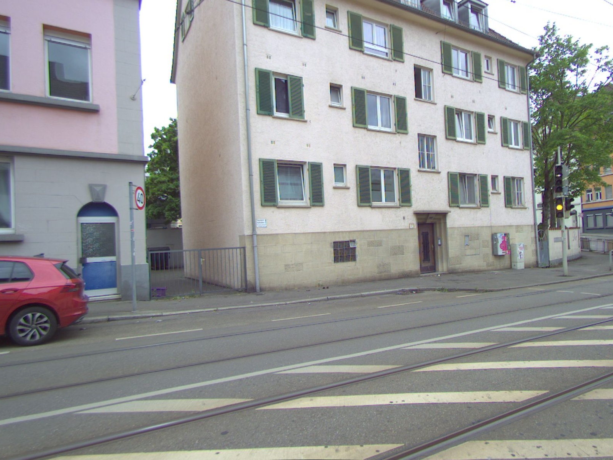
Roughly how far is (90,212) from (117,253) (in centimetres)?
124

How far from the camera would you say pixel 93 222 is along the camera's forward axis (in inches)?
408

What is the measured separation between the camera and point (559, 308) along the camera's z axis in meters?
7.75

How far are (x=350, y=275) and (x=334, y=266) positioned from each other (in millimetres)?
821

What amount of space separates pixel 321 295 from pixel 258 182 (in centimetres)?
417

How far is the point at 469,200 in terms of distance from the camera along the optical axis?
1775 cm

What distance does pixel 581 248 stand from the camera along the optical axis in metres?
27.7

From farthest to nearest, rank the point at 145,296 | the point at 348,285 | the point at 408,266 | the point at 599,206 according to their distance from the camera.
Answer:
the point at 599,206 → the point at 408,266 → the point at 348,285 → the point at 145,296

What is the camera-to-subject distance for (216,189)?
14.5 meters

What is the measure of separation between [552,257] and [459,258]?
8323mm

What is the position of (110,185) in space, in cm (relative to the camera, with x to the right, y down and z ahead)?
(-531, -116, 1040)

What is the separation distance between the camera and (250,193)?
1226 cm

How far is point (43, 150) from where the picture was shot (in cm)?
968

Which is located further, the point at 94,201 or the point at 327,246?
the point at 327,246

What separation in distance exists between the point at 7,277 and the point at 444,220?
50.0ft

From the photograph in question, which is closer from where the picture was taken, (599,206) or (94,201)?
(94,201)

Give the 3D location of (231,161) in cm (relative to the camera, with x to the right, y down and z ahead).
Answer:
(-250, -219, 1277)

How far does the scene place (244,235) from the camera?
12168mm

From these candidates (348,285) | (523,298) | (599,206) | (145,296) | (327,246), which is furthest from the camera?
(599,206)

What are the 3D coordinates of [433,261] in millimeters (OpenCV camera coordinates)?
(5712, 1371, 16778)

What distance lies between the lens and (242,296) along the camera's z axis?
10587mm

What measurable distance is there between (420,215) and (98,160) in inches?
481

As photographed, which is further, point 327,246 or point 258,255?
point 327,246
